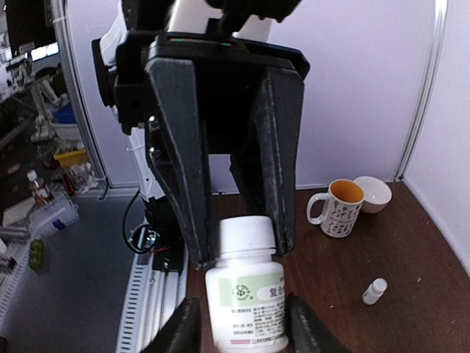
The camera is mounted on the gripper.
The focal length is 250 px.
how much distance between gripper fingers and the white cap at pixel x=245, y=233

~0.04 metres

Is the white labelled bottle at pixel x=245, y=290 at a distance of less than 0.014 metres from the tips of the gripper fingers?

nope

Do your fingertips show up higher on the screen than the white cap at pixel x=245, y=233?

nope

